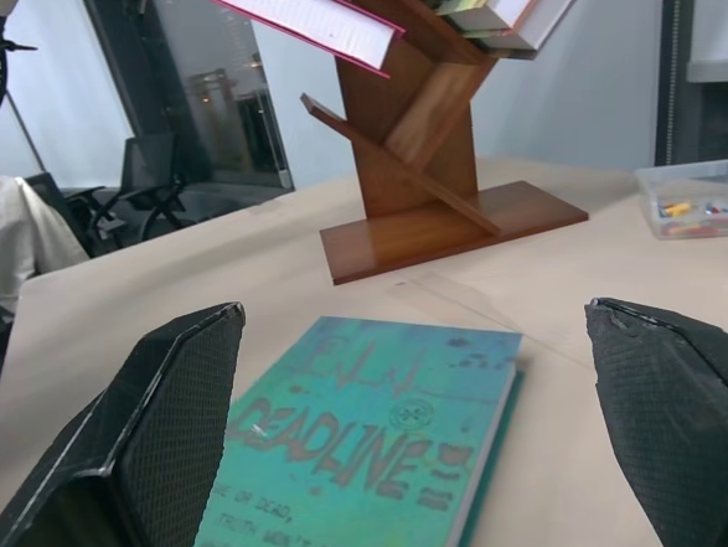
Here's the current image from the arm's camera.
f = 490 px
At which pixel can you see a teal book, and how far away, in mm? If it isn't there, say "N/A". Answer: (376, 445), 256 mm
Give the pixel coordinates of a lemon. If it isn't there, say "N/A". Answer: N/A
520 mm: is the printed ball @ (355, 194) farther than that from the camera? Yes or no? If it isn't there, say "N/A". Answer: N/A
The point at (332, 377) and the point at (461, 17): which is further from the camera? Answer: The point at (461, 17).
